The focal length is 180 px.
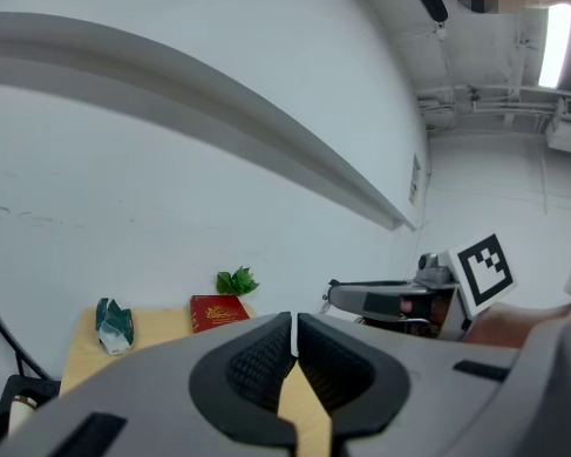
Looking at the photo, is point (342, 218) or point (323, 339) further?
point (342, 218)

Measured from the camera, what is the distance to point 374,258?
1615 mm

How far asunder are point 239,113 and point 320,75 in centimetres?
39.0

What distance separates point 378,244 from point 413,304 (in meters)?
1.667

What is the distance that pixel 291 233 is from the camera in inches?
34.28

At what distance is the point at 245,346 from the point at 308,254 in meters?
0.934

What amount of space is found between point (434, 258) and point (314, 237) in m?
0.817

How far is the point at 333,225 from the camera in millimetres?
1084

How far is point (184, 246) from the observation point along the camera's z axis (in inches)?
22.57

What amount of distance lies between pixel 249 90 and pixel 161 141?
12.39 inches

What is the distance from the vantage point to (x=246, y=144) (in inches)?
25.37

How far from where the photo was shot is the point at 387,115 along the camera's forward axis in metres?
1.072

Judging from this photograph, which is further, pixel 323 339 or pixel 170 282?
pixel 170 282

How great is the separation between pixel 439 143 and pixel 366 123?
2.464 metres

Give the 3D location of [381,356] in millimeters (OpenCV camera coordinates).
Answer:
(36, 49, 53)

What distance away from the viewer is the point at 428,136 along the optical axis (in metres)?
2.190

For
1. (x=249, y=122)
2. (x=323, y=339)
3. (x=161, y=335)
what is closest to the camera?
(x=323, y=339)

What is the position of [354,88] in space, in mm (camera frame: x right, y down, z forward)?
(369, -767, 771)

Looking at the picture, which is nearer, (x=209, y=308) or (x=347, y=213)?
(x=209, y=308)

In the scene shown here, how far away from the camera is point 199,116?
517 millimetres

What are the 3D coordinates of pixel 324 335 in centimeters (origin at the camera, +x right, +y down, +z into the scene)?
(1.8, 5.2, 7.7)

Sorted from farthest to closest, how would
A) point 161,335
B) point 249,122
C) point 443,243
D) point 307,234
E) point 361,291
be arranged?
point 443,243
point 307,234
point 249,122
point 161,335
point 361,291

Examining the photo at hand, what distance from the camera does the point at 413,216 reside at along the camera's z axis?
6.102 feet
